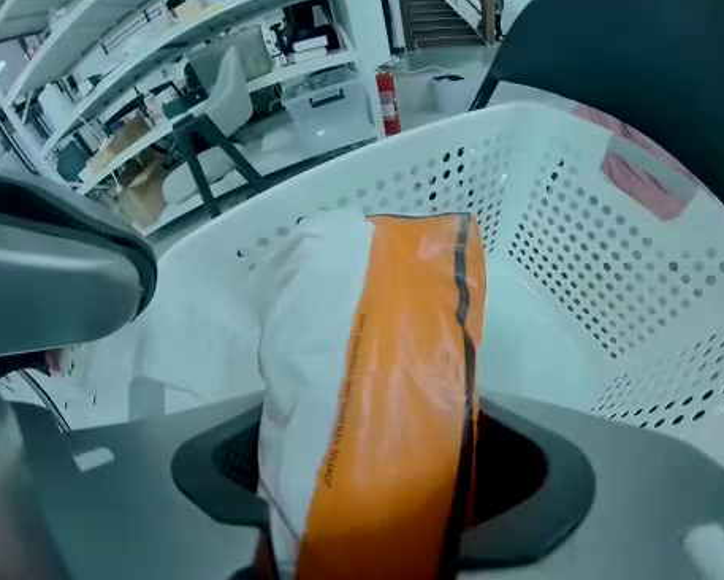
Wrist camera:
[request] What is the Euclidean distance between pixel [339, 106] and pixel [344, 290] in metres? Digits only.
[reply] 1.303
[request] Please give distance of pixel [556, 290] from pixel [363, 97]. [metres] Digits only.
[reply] 1.255
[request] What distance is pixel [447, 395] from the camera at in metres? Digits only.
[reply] 0.068
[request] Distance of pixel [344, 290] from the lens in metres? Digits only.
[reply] 0.076
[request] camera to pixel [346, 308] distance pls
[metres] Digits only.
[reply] 0.074
